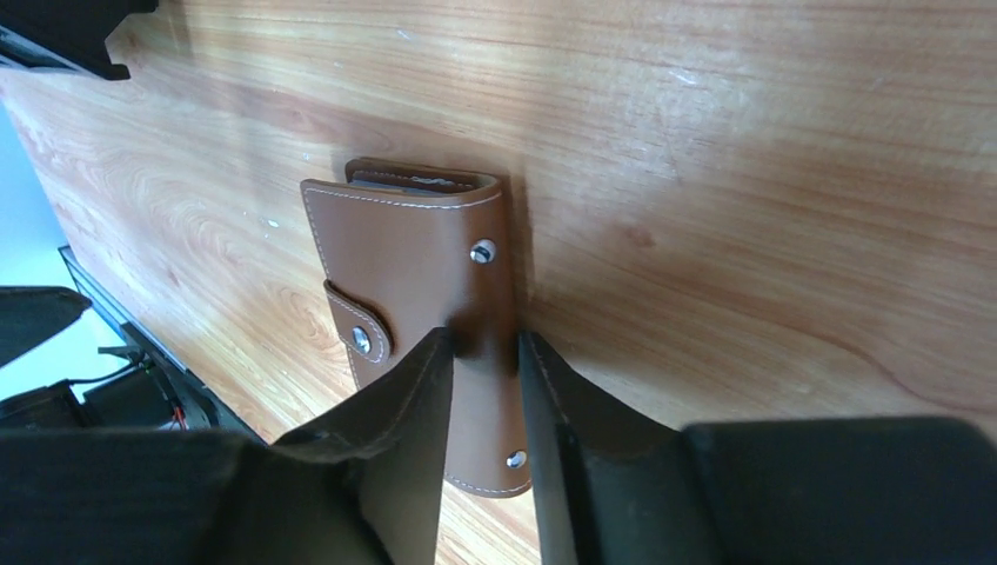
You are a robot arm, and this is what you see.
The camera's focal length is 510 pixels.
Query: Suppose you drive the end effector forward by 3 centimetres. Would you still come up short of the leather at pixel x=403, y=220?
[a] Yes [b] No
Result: [b]
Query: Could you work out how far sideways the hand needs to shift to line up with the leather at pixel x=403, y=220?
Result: 1.8 centimetres left.
